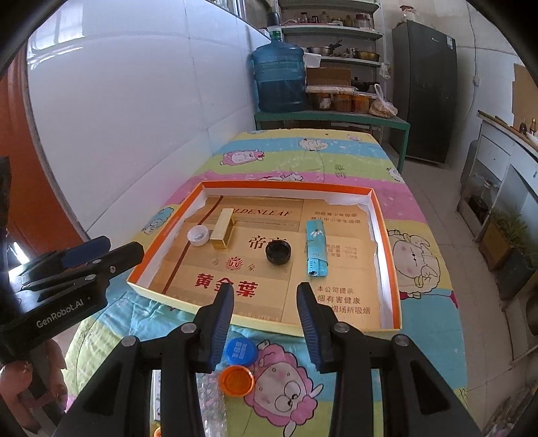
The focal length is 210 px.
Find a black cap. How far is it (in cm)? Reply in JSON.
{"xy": [277, 253], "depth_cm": 24.4}
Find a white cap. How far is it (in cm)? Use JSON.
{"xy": [198, 235], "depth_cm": 27.6}
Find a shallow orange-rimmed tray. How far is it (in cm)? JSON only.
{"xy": [387, 255], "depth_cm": 20.6}
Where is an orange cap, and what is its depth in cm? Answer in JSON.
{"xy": [236, 381], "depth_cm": 15.0}
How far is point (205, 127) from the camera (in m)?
0.520
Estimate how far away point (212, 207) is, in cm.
34.9
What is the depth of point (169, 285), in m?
0.238
